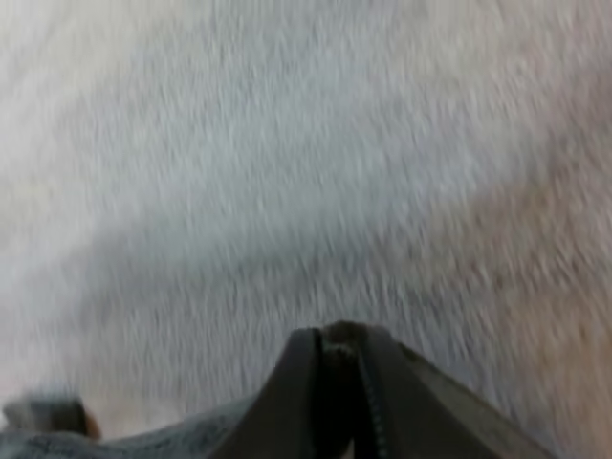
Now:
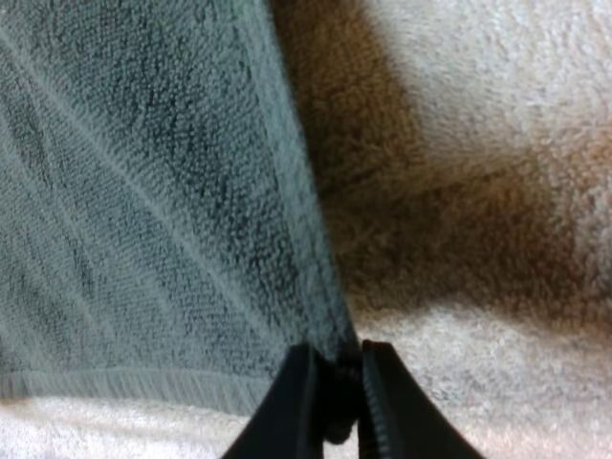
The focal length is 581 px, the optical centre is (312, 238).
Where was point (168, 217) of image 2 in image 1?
out of view
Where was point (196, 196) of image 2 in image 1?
out of view
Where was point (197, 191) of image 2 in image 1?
out of view
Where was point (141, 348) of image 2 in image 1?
out of view
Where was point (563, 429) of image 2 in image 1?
out of view
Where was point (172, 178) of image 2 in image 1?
out of view
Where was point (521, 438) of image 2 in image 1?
out of view
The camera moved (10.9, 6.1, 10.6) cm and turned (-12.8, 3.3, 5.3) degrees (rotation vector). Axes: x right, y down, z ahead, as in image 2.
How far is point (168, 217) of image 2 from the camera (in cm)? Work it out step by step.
Match in image 1: out of view, so can't triangulate
Depth ~ 16.1 cm
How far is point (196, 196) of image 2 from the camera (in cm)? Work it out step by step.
Match in image 1: out of view, so can't triangulate
Depth ~ 15.1 cm
